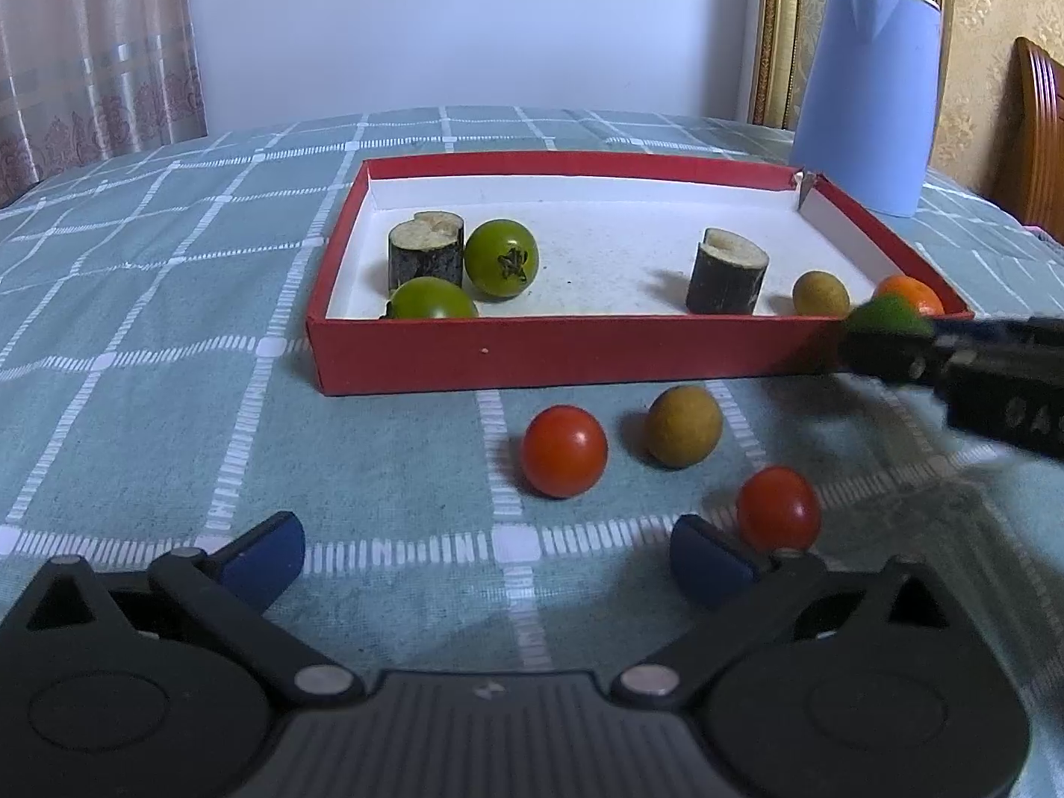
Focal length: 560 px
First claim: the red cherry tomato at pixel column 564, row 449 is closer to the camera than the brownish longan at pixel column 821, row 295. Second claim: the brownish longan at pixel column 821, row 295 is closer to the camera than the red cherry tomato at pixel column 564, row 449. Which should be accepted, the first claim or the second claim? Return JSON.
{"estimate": "the first claim"}

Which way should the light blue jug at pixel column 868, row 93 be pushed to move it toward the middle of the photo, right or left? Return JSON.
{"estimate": "left"}

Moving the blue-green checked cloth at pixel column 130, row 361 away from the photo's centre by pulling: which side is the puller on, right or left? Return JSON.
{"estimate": "left"}

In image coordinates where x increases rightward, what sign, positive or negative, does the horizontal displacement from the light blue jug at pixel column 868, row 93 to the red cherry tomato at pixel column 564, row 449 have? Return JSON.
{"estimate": "negative"}

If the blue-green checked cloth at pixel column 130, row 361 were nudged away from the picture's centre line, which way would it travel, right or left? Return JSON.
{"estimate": "left"}

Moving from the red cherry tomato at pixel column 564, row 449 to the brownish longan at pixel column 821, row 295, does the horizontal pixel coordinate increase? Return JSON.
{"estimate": "yes"}

